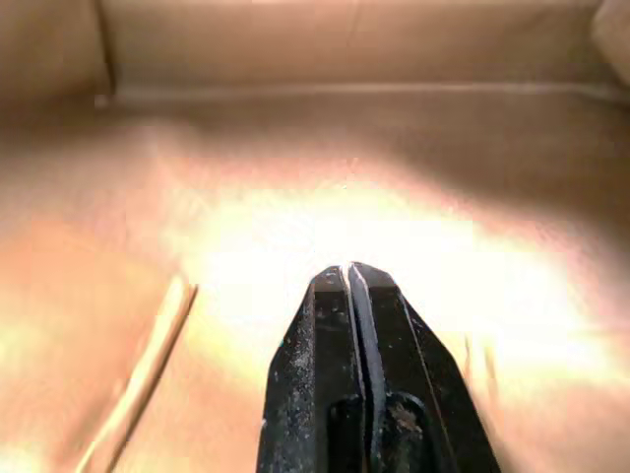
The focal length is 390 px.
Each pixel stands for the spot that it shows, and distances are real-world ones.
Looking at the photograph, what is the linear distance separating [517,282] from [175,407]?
0.092 meters

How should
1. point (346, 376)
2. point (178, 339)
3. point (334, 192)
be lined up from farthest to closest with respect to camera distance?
point (334, 192)
point (178, 339)
point (346, 376)

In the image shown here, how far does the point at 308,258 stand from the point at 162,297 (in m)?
0.042

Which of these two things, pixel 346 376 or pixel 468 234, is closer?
pixel 346 376

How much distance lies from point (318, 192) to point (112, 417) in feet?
0.287

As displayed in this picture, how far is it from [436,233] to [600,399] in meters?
0.057

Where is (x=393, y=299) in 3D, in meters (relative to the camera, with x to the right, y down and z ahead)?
(0.017, 0.012, 0.077)

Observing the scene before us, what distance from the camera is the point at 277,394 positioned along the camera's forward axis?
6.2 centimetres

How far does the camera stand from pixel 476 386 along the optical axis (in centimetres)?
8.5

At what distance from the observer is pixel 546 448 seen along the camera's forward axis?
7.6 centimetres

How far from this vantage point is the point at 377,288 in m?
0.080

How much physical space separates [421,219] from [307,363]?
2.92 inches

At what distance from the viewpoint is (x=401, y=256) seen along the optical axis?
11.5cm

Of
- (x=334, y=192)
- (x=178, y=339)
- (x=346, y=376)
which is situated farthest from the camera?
(x=334, y=192)

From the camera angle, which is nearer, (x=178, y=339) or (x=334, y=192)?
(x=178, y=339)

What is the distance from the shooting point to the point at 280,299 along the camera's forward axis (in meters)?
0.107

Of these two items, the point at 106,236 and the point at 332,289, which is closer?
the point at 332,289

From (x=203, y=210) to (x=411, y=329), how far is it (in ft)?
0.275

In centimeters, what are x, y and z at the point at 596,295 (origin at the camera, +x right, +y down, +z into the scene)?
(7.5, 1.5, 10.0)

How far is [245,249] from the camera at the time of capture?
11.9 centimetres

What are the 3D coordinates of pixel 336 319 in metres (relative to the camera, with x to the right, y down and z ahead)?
(0.005, 0.016, 0.073)

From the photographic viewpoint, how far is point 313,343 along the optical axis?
69 millimetres

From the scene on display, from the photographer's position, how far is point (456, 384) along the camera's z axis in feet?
0.203
